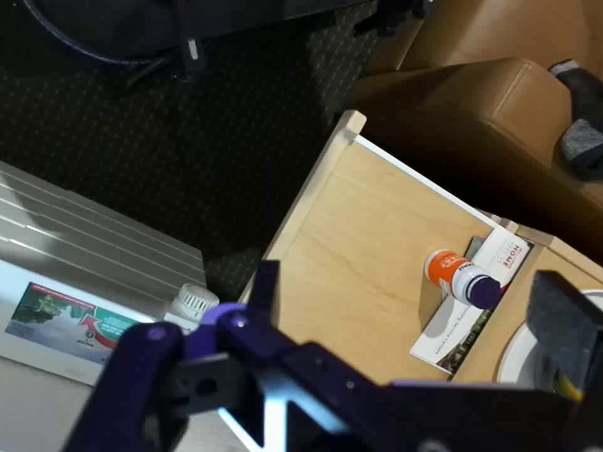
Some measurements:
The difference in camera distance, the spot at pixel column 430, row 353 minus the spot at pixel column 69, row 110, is -46 centimetres.
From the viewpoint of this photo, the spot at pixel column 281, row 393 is 9 centimetres away.
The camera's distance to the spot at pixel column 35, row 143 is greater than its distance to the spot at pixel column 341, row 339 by 49 centimetres.
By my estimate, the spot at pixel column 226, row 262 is 129 centimetres from the camera.
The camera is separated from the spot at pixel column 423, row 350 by 65 centimetres.
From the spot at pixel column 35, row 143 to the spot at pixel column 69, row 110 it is 11 centimetres.
